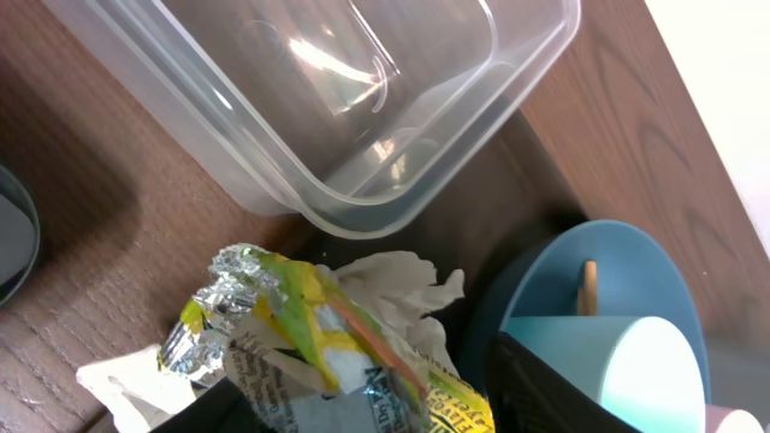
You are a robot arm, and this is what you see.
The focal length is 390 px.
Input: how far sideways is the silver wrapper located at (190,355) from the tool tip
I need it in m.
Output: 0.060 to the left
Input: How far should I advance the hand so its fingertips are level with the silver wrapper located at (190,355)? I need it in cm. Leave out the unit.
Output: 1.7
